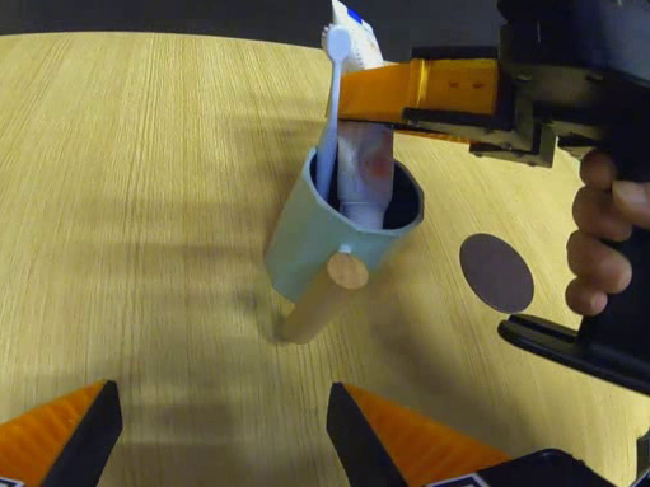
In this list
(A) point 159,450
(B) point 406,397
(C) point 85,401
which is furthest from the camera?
(B) point 406,397

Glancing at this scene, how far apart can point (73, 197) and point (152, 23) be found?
0.34m

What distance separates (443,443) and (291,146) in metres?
0.35

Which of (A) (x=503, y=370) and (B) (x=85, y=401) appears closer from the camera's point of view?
(B) (x=85, y=401)

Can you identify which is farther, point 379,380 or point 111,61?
point 111,61

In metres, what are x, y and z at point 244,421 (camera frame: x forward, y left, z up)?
(0.234, 0.045, -0.131)

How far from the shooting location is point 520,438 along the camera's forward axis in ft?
0.97

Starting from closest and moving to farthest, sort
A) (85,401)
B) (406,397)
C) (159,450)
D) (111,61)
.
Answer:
1. (85,401)
2. (159,450)
3. (406,397)
4. (111,61)

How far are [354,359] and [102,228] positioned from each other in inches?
8.78

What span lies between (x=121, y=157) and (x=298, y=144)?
0.18 metres

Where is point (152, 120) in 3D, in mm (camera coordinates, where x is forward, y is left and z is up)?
(360, 170, 142)

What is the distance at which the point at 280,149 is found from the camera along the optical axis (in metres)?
0.39

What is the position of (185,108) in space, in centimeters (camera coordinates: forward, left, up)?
(38.4, 14.3, 16.3)

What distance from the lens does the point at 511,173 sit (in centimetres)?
53.0

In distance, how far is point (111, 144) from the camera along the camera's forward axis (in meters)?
0.32

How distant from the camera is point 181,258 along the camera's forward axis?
0.938ft

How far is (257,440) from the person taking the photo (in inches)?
9.01

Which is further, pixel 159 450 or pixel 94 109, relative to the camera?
pixel 94 109

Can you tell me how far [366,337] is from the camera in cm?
30.3

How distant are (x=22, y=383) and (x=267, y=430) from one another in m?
0.16

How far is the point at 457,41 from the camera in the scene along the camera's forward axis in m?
0.56

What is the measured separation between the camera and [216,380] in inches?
9.56

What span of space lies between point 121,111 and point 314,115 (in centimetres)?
21.8
